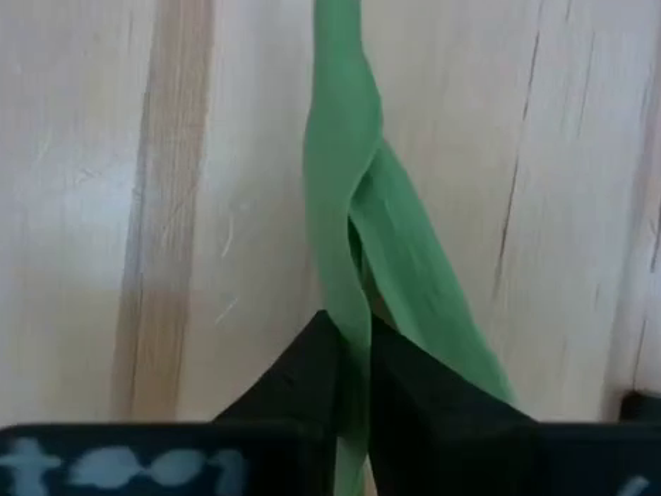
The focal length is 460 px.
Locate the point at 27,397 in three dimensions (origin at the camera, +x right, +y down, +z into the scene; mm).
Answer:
(-66, 32, 94)

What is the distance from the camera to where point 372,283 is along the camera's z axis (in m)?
0.096

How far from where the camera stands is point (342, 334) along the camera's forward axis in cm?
9.3

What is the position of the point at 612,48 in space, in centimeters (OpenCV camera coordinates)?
(5.9, -4.1, 9.8)

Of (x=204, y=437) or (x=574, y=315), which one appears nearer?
(x=204, y=437)

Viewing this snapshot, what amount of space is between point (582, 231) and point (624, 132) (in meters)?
0.022

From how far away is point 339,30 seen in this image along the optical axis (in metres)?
0.093

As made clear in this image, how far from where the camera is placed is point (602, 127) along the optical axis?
0.099 m

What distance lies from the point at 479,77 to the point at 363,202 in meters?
0.036

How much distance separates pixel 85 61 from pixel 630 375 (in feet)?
0.437

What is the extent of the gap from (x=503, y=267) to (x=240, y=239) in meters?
0.056

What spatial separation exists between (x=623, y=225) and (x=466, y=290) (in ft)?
0.121

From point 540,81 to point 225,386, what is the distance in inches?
3.64

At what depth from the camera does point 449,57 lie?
0.096 m

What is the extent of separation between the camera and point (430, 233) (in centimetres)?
9.7

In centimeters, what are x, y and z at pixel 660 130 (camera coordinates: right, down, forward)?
(7.0, -2.5, 10.0)

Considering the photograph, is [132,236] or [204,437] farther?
[132,236]

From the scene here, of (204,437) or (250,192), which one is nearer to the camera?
(204,437)

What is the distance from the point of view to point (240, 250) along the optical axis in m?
0.095

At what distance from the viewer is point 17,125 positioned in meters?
0.090

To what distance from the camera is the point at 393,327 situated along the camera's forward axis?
0.329ft
